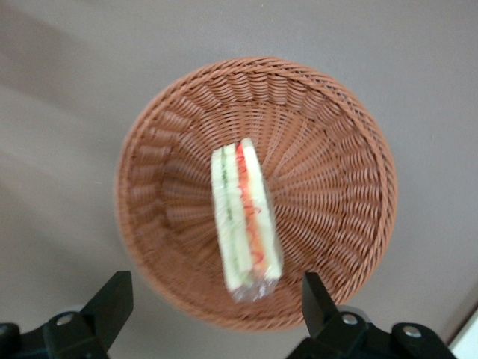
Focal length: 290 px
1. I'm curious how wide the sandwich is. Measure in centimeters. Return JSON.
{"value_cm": 5.3}
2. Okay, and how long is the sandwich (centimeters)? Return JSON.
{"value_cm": 15.5}
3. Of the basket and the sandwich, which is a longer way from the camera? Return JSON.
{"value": "basket"}
